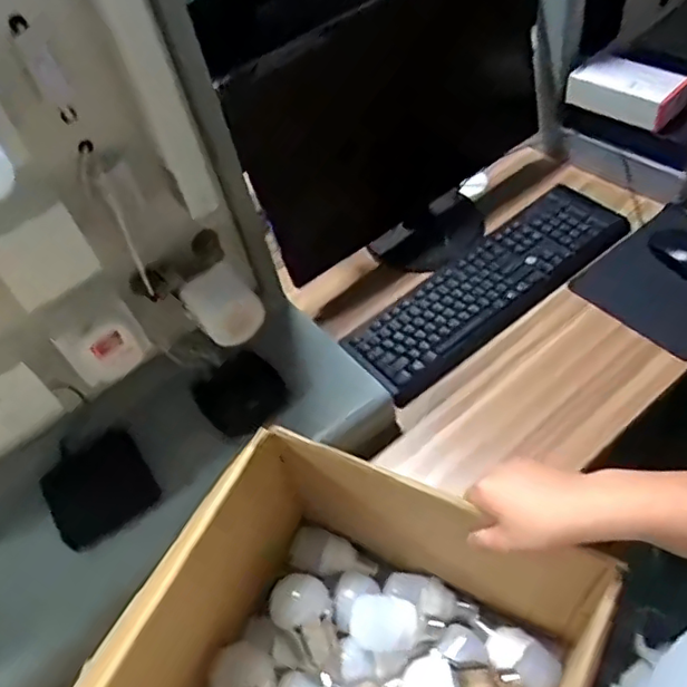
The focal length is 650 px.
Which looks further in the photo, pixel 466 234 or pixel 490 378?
pixel 466 234

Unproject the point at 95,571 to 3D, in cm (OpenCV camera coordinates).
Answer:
(-28.7, 26.4, 75.1)

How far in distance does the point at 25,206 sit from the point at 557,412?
680mm

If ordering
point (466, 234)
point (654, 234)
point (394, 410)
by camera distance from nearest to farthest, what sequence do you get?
point (394, 410) → point (654, 234) → point (466, 234)

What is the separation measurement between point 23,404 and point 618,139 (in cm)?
96.9

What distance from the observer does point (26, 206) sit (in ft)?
2.027

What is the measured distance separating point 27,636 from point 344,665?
0.362m

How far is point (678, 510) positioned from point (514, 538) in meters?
0.115

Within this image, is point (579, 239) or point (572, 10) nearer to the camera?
point (579, 239)

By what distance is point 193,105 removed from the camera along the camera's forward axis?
711mm

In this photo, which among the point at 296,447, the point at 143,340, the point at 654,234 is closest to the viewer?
the point at 296,447

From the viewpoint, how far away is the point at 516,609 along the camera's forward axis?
25.95 inches

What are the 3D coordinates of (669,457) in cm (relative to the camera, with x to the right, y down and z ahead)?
(51.0, 17.9, 101.4)

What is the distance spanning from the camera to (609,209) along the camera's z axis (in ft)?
3.507

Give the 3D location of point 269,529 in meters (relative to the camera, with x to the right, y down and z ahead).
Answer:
(-0.085, 0.214, 0.747)

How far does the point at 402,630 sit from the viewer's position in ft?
2.033

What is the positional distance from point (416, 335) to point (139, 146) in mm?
453

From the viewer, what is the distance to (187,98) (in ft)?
2.313

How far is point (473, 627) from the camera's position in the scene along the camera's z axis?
0.672 meters

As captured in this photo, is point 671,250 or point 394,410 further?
point 671,250

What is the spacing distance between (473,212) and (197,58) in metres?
0.603

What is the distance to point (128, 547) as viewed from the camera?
29.82 inches

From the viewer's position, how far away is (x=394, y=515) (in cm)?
60.8
